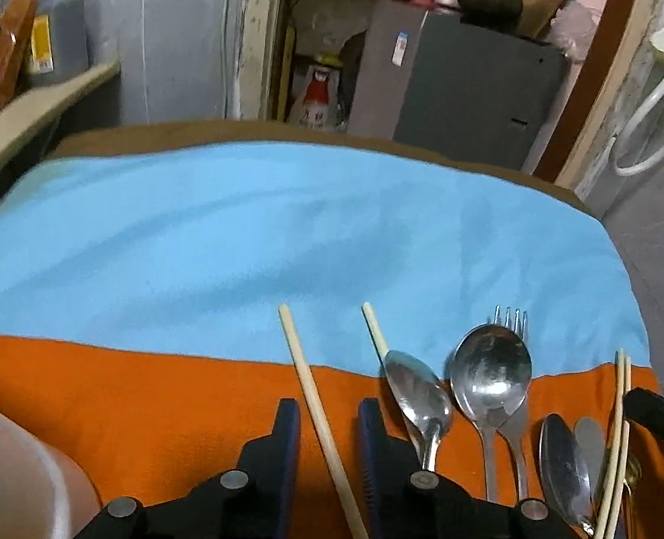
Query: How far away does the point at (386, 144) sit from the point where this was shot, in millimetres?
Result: ~255 millimetres
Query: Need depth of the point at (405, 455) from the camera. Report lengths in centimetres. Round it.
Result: ~9 centimetres
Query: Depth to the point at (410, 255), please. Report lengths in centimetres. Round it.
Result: ~19 centimetres
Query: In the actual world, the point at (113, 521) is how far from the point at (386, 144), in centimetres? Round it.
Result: ~26 centimetres
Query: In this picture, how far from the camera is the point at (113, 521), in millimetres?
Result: ~53 millimetres
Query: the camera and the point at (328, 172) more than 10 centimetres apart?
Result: yes
